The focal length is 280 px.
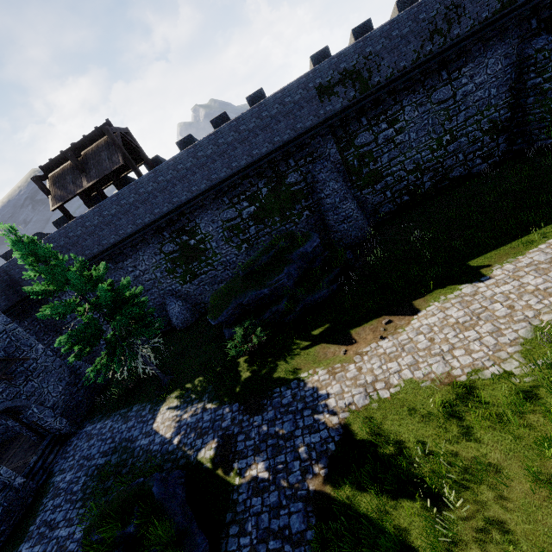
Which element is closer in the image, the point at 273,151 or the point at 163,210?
the point at 273,151

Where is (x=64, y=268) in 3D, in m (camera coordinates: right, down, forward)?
(-9.10, -0.32, 11.87)

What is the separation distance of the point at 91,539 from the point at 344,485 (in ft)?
25.3

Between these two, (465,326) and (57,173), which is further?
(57,173)

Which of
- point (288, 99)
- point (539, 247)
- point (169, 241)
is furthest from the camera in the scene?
point (169, 241)

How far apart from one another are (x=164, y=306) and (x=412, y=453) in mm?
19628

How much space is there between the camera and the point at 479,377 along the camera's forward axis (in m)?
8.22

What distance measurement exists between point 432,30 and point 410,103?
330 cm

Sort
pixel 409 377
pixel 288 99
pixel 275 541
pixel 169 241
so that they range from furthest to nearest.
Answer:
1. pixel 169 241
2. pixel 288 99
3. pixel 409 377
4. pixel 275 541

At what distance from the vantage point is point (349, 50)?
15.0 m

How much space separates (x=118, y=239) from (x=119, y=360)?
31.4 ft

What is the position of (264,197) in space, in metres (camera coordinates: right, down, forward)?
(-0.79, -5.36, 18.75)

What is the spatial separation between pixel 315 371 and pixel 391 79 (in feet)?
53.7

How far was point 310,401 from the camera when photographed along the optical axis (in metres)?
10.3

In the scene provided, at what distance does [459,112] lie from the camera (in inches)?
671

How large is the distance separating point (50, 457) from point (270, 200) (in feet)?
66.2

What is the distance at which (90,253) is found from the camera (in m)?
19.4

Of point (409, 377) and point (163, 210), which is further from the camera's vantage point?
point (163, 210)

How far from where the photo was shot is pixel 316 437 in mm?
9133

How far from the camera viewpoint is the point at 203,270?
21.0m

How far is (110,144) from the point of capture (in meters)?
17.7

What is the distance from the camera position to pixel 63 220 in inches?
889

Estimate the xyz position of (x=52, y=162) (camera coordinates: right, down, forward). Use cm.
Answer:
(-1508, -764, 1859)
